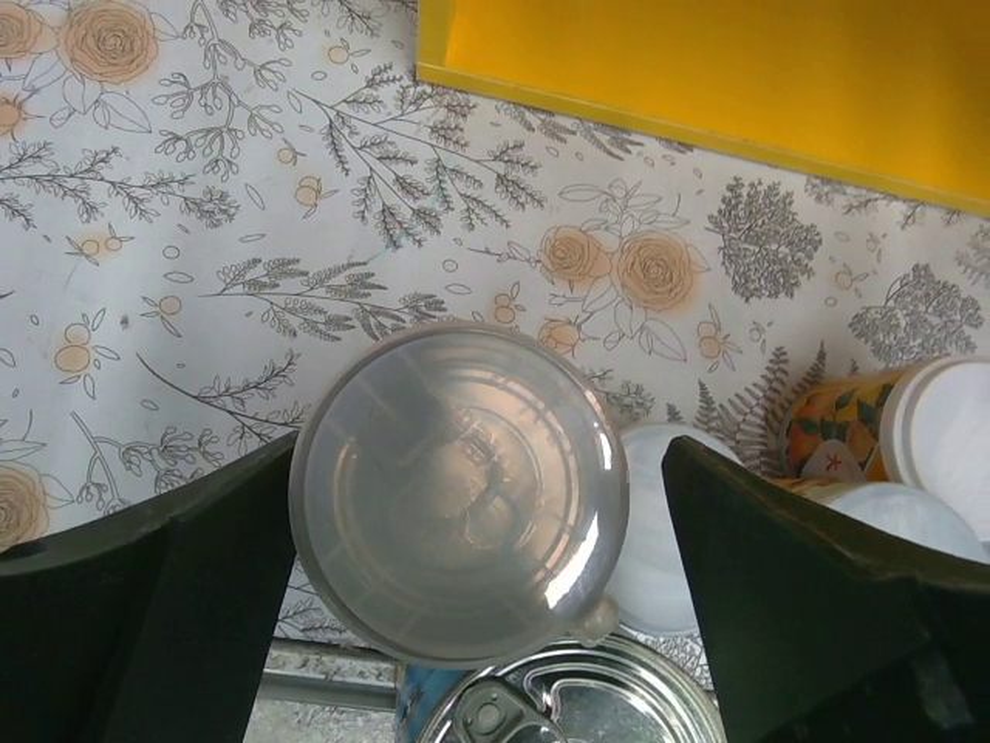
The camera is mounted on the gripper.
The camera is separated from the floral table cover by 26 centimetres.
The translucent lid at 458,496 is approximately 6 centimetres in width.
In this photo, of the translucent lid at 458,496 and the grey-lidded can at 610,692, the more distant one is the grey-lidded can.
